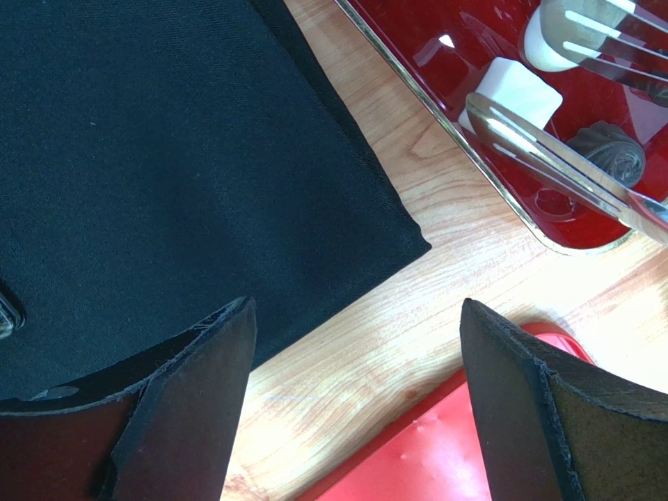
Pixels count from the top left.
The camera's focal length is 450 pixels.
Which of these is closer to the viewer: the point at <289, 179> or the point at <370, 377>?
the point at <289, 179>
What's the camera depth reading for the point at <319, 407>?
204 mm
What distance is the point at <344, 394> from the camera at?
203 mm
